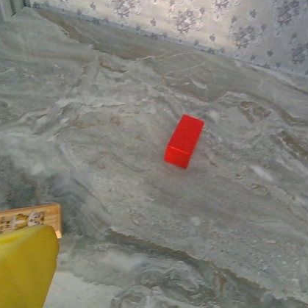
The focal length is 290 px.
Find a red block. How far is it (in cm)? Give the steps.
Location: (184, 141)
Edge pixels: (174, 165), (193, 117)
Span in pixels = sqrt((193 - 174)^2 + (165 - 117)^2) = 52 px
Actual span ≈ 6.5 cm
Distance from the camera = focal length * actual span / span in pixels = 290 * 6.5 / 52 = 36.2 cm
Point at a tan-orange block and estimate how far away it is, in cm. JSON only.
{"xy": [23, 220], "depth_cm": 25.3}
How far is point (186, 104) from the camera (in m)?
0.429
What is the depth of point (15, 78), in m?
0.389
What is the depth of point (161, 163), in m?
0.346
